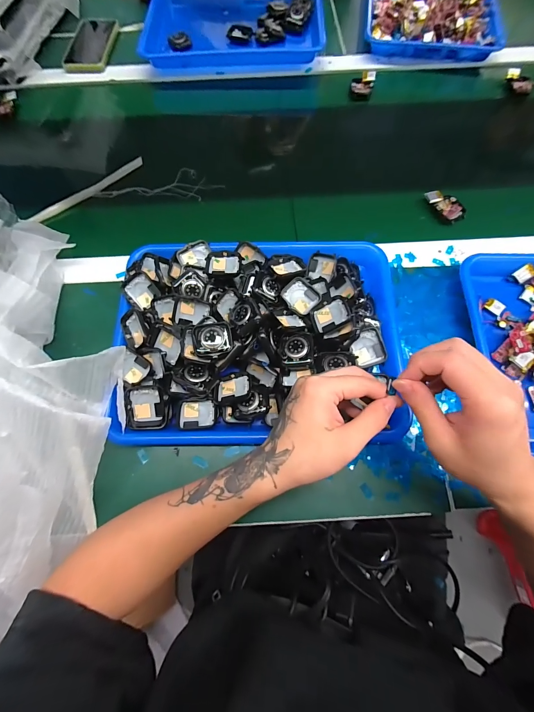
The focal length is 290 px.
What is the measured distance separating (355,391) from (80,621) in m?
0.277

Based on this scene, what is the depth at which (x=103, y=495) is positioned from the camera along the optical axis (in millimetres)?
309

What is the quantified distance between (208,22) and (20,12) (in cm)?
34.7

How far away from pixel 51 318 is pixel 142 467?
220 mm

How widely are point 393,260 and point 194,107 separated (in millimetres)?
543

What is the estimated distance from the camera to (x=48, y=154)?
64.6cm

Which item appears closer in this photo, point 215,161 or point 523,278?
point 523,278

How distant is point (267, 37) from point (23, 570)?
2.819 feet

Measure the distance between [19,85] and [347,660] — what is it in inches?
37.38

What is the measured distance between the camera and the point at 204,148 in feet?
3.928

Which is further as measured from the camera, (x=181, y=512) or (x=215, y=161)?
(x=215, y=161)

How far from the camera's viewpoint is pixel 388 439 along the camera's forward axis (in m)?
0.325

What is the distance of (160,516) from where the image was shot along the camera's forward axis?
0.245 m

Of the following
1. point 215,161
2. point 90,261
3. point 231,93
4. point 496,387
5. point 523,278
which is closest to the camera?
point 496,387

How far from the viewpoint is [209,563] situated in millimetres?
453

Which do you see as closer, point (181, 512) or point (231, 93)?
point (181, 512)

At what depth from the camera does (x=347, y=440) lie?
8.78 inches

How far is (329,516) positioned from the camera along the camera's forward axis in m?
0.306

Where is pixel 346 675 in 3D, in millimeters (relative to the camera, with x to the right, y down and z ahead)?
(71, 284, 259)

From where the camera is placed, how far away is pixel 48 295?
1.203 feet

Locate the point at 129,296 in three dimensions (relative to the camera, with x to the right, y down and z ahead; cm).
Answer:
(-16.7, -7.2, 35.2)

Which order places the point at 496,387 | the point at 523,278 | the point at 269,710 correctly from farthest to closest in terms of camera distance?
the point at 523,278 > the point at 269,710 > the point at 496,387

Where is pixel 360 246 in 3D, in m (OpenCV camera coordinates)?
(0.120, -0.139, 0.371)
